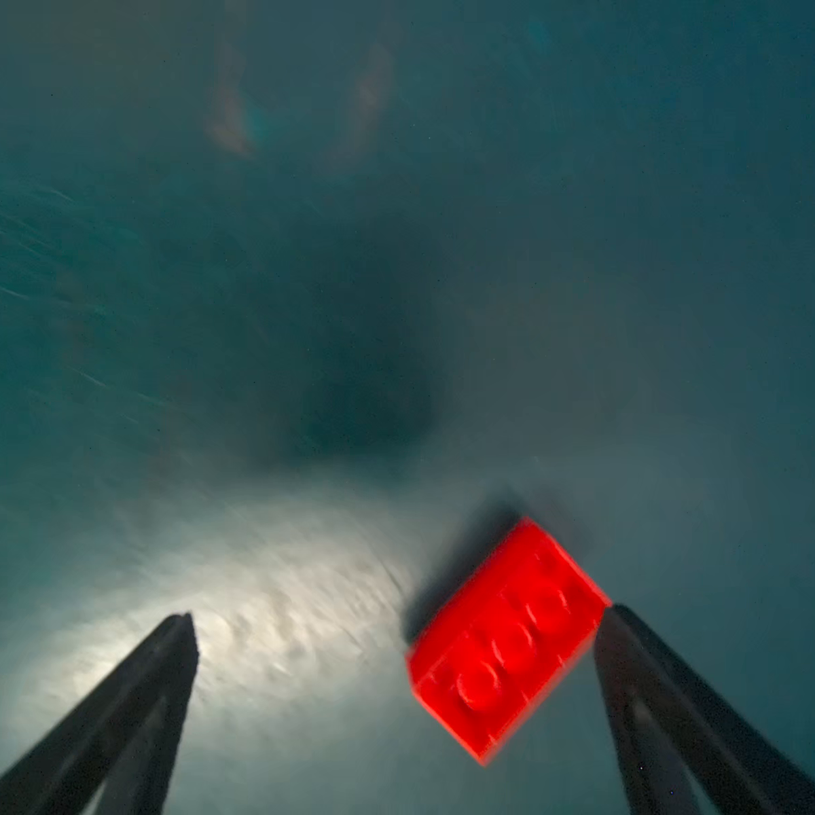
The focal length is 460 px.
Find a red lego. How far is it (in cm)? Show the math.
Position in the image: (515, 626)
Endpoints: (436, 717), (573, 561)
Size in the image = sqrt((573 - 436)**2 + (717 - 561)**2) = 208 px
Real size ~ 6.5 cm
Depth = focal length * real size / size in the image = 460 * 6.5 / 208 = 14.4 cm
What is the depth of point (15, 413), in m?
0.151
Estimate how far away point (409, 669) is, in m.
0.157
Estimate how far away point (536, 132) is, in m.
0.168
